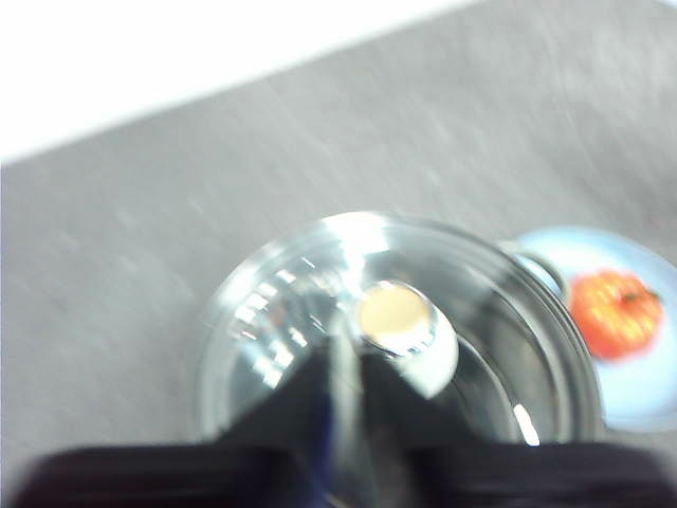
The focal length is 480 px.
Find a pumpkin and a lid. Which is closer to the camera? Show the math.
Pumpkin: pixel (616, 311), depth ≈ 40.3 cm
Lid: pixel (276, 307), depth ≈ 34.2 cm
Comparison: 34.2 < 40.3
Closer to the camera: lid
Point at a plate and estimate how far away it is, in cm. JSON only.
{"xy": [645, 393], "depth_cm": 41.3}
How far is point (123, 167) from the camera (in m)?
0.631
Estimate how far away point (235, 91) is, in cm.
73.0
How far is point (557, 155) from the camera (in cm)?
61.3
